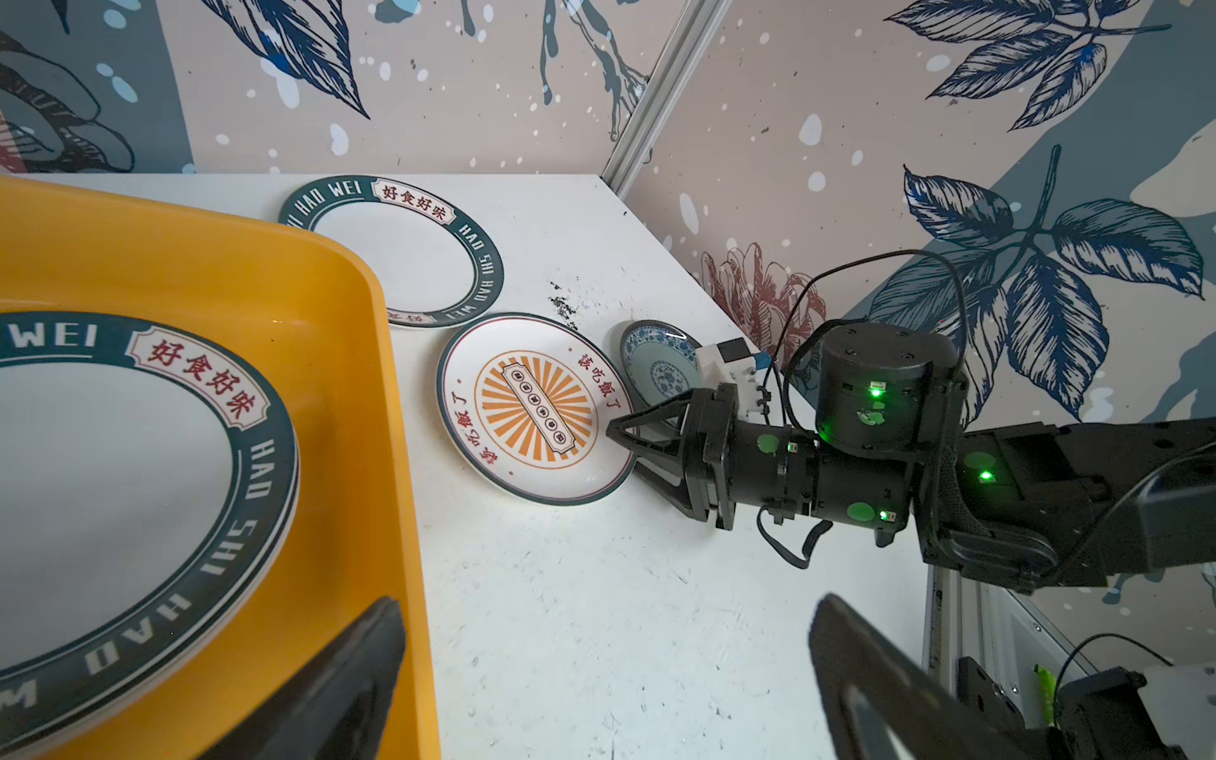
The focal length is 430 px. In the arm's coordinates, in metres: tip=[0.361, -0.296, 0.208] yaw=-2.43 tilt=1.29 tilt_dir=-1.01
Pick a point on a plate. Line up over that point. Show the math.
Plate: pixel (529, 389)
Going straight down, the gripper lands at: (425, 742)
Offset right in the picture ≈ 0.022 m
Offset up in the picture ≈ 0.225 m
Picture right, in the arm's axes = (cos(yaw), sin(yaw)) = (cos(-2.43), sin(-2.43)) = (-0.757, -0.653)
Picture up, in the arm's axes = (-sin(yaw), cos(yaw)) = (0.653, -0.757)
Move = offset right × picture right + offset up × picture up = 0.022 × (-0.757, -0.653) + 0.225 × (0.653, -0.757) = (0.130, -0.185) m
New position = tip + move = (0.361, -0.296) + (0.130, -0.185) = (0.491, -0.481) m
Length of the move = √(0.130² + (-0.185)²) = 0.226 m
Lined up before moving (within 0.02 m)? 0.226 ≥ 0.02, so no
